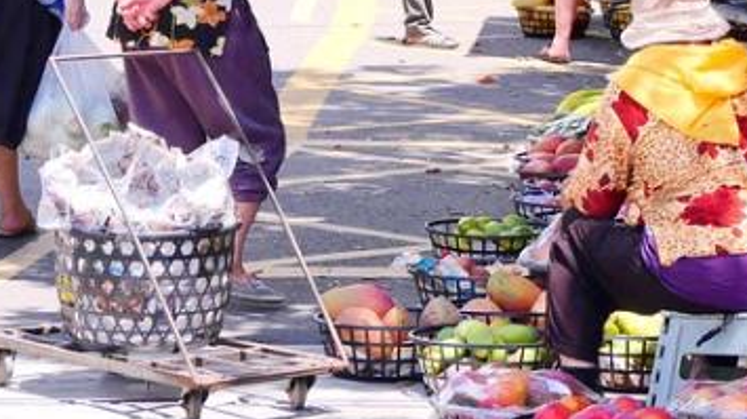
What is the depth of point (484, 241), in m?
9.21
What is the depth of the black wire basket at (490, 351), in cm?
799.6
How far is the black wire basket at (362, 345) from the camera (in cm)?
858.6
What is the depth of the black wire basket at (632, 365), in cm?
802.3
